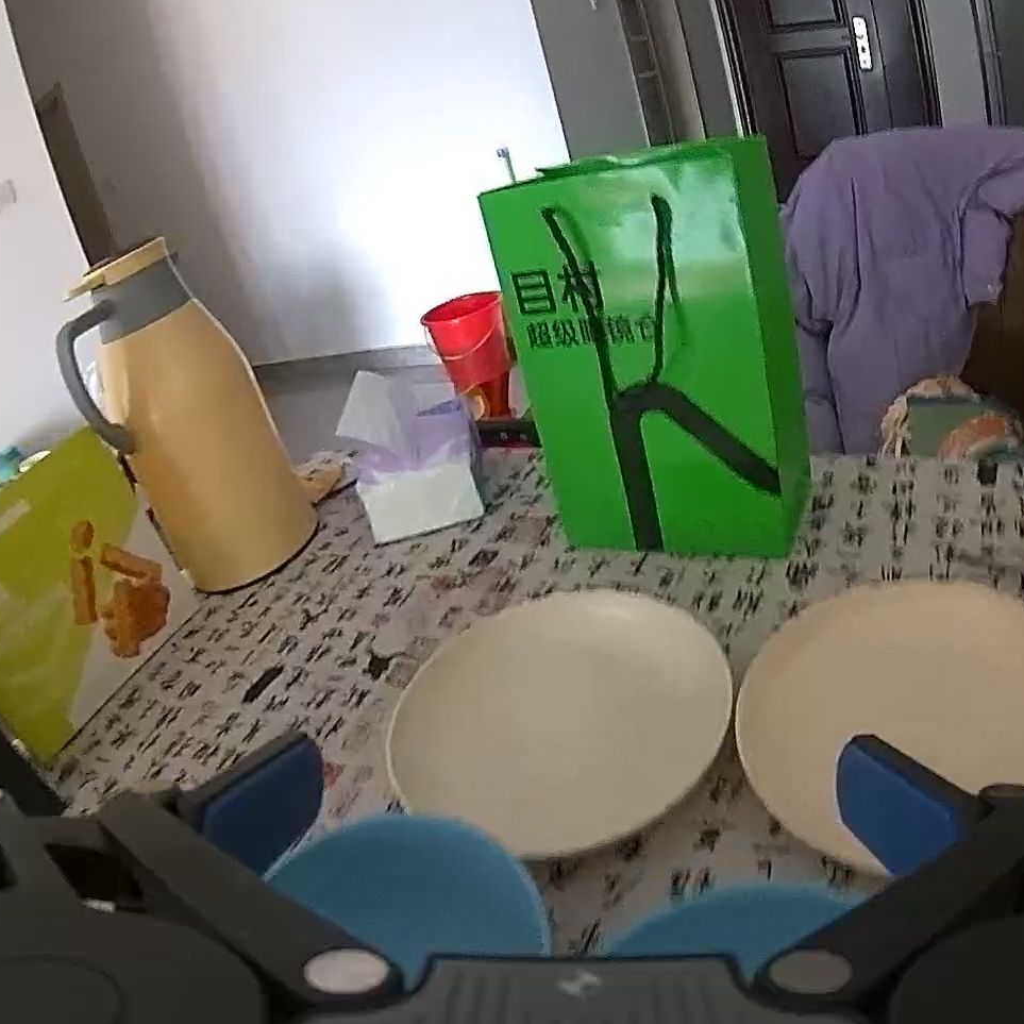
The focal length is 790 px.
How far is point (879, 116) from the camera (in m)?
3.978
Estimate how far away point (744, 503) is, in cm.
53.8
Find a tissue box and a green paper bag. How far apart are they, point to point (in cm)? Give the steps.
Tissue box: at (417, 441), depth ≈ 68.8 cm
Green paper bag: at (647, 302), depth ≈ 48.0 cm
Offset across the image ≈ 19.6 cm
Depth offset = 68.8 - 48.0 = 20.8 cm
Straight-line distance = sqrt(offset across the image^2 + depth offset^2) = sqrt(19.6^2 + 20.8^2) = 28.6 cm
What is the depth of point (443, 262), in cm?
312.4
